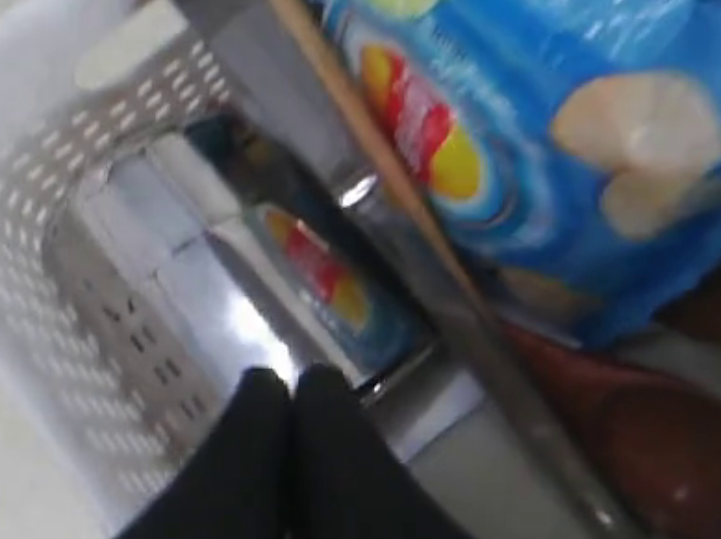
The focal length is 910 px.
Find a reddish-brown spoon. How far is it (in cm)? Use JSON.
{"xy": [695, 467], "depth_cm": 20.7}
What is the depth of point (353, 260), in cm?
21.4
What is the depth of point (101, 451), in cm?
18.7
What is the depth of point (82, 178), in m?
0.219
